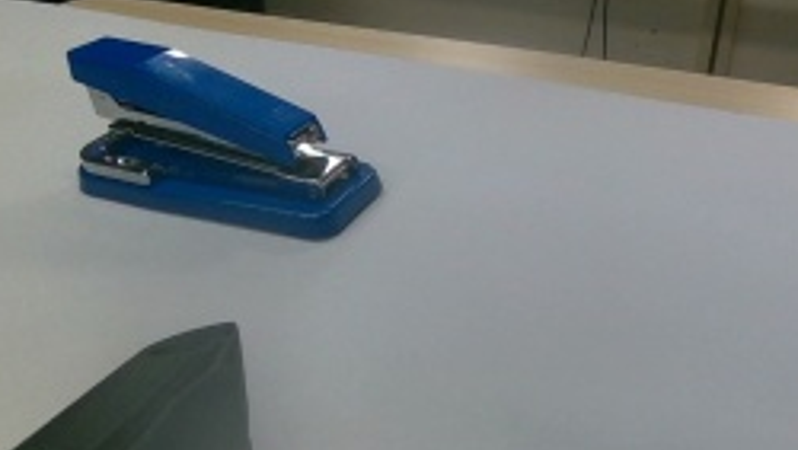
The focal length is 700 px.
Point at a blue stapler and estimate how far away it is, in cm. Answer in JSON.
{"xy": [209, 154], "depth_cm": 28.5}
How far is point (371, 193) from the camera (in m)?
0.293
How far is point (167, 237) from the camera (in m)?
0.277
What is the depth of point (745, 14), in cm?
133.1
